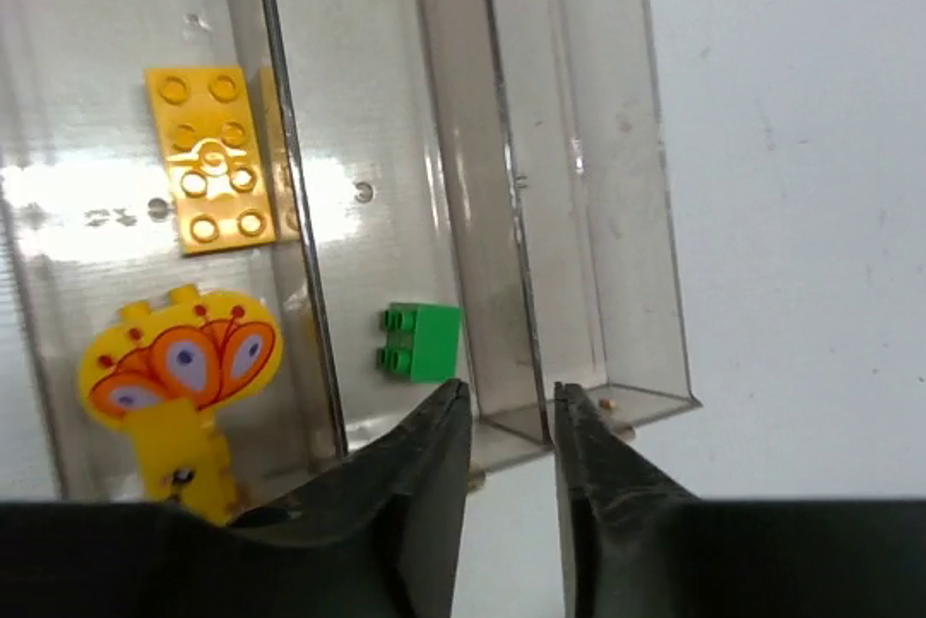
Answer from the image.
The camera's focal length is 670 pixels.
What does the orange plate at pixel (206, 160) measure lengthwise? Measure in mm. 63
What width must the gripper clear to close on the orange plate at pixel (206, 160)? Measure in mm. 32
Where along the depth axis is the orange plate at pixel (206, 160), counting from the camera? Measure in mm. 234
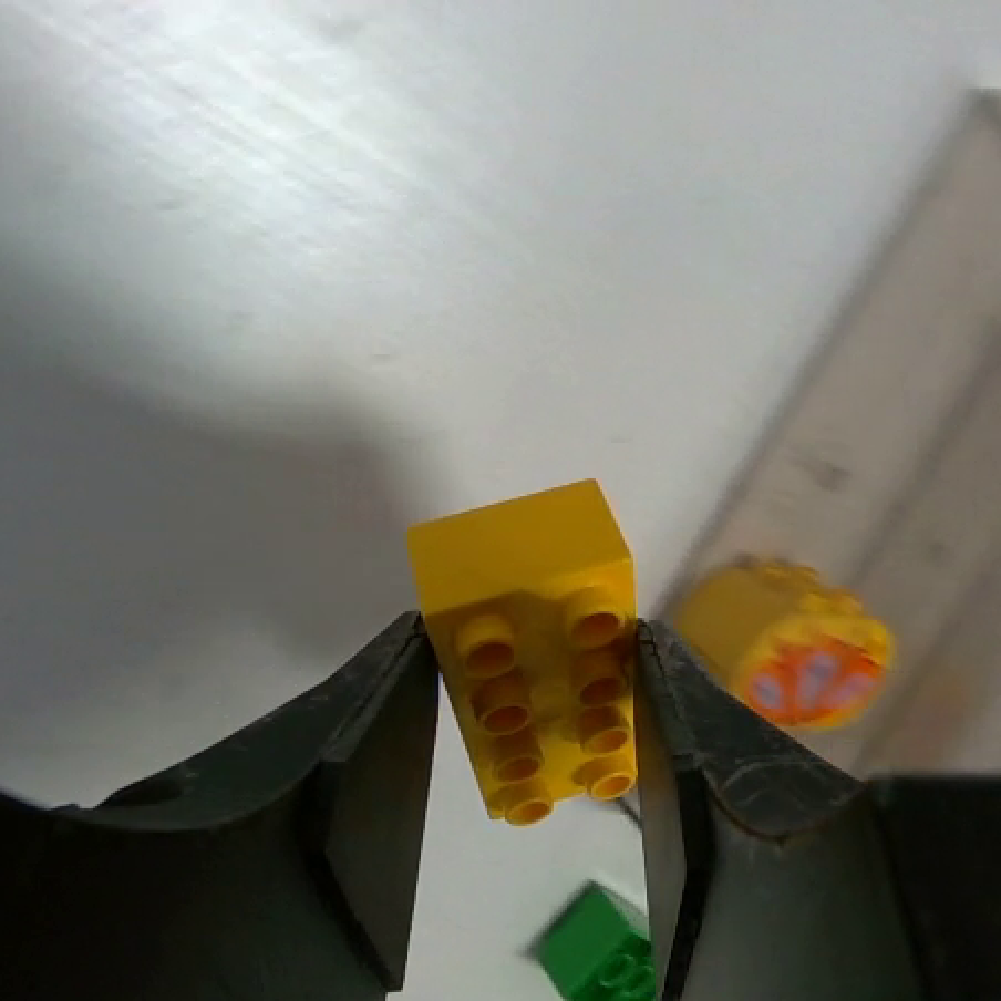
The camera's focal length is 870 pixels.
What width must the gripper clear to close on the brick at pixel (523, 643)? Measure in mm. 30
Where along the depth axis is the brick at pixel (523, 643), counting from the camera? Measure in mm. 132
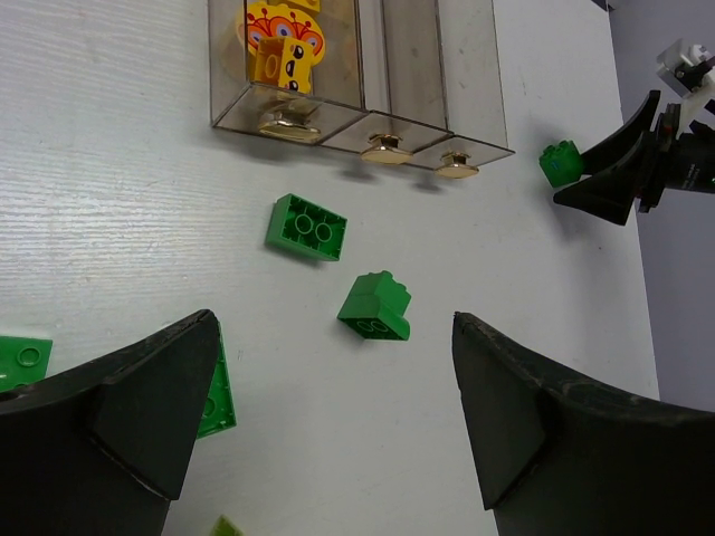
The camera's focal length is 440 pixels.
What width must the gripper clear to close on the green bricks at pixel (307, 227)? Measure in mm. 35
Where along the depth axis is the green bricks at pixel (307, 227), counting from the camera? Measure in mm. 295
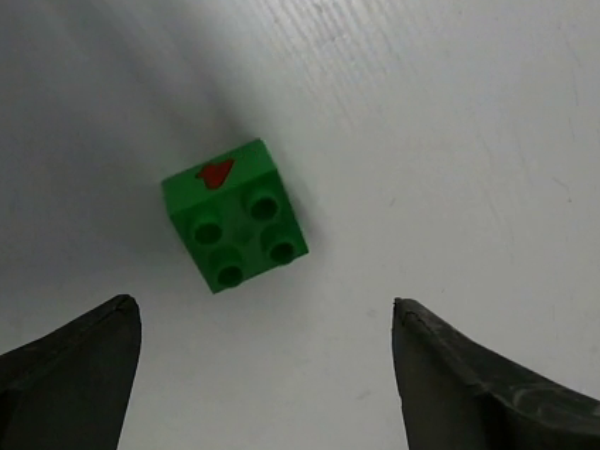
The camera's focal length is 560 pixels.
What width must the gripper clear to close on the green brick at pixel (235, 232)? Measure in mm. 31
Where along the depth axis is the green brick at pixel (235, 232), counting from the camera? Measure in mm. 153
